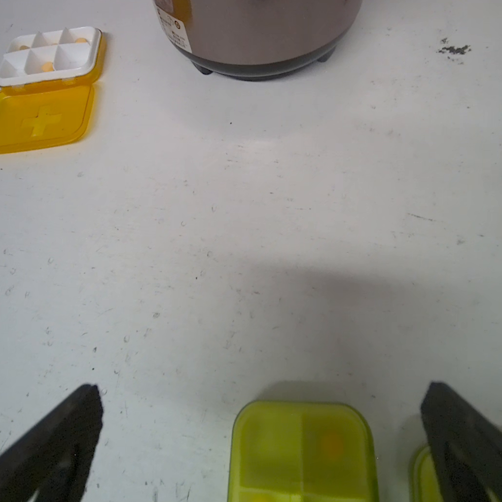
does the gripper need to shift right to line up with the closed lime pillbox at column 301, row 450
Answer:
Yes
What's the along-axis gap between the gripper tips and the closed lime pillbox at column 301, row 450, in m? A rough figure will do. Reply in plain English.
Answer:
The remaining forward travel before the fingers are even with the closed lime pillbox at column 301, row 450 is 0.03 meters.
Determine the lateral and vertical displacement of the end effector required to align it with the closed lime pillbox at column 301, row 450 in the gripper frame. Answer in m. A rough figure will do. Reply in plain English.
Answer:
The sideways and vertical offset from the gripper's axis to the closed lime pillbox at column 301, row 450 is 0.02 meters to the right and 0.08 meters down.
